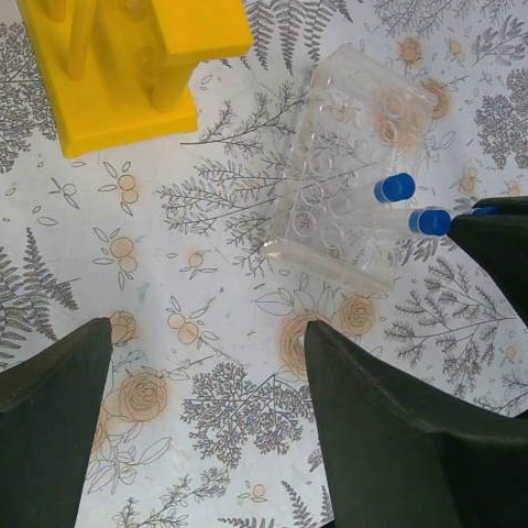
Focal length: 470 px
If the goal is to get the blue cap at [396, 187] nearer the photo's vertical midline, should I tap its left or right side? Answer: Right
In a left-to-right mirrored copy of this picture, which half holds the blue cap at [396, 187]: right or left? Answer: Left
